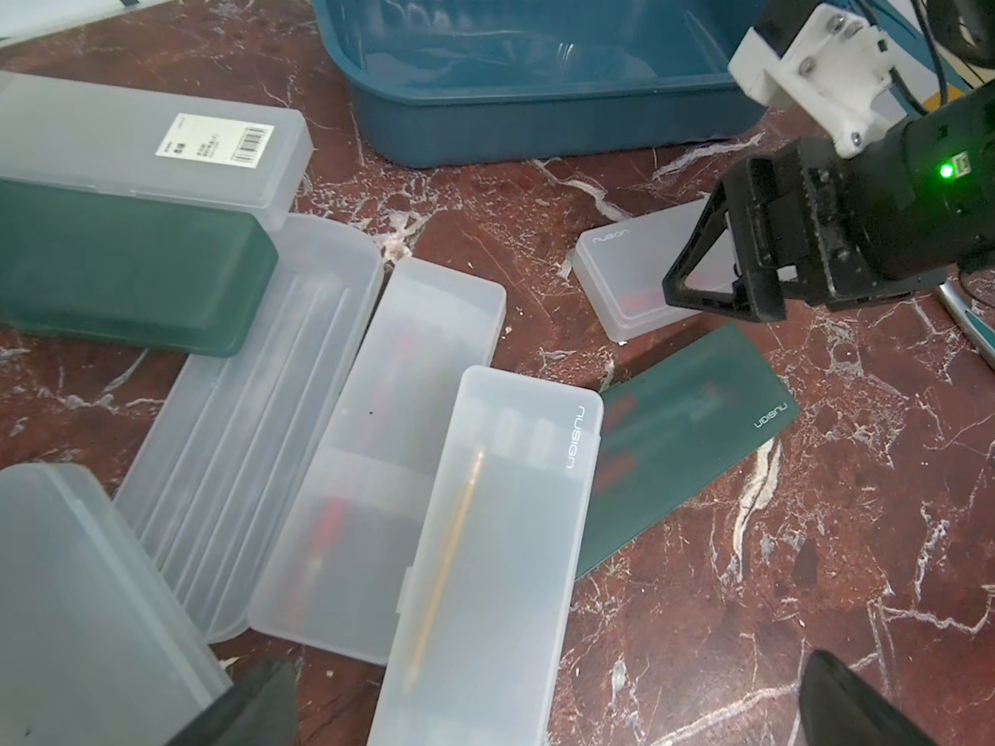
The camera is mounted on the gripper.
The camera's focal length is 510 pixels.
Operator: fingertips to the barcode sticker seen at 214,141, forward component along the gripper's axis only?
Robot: 25.6 cm
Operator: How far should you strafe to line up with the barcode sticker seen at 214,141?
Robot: 18.9 cm left
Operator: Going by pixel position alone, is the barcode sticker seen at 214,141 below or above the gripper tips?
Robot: above
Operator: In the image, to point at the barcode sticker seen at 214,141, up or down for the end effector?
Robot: up
